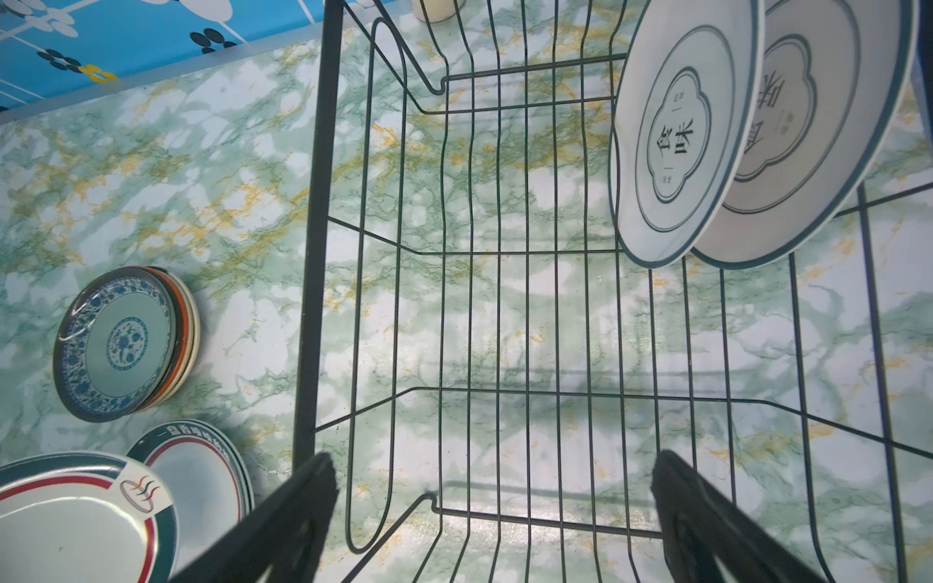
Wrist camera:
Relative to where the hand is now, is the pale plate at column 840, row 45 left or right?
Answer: right
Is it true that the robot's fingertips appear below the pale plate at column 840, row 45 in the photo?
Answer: yes
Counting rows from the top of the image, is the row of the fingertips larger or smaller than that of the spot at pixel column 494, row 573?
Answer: smaller
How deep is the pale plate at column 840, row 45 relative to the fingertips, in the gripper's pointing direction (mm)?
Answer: 129
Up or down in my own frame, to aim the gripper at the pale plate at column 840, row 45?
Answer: up
